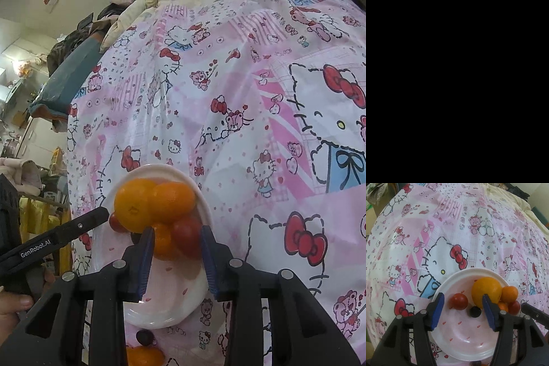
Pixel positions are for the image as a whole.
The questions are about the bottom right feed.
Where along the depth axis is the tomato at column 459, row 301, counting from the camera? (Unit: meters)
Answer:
0.14 m
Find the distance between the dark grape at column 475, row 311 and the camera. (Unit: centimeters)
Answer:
15 cm
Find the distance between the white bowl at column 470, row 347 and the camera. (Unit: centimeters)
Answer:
13 cm
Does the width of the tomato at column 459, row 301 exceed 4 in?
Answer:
no
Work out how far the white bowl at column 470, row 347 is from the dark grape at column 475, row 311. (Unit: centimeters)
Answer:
8 cm
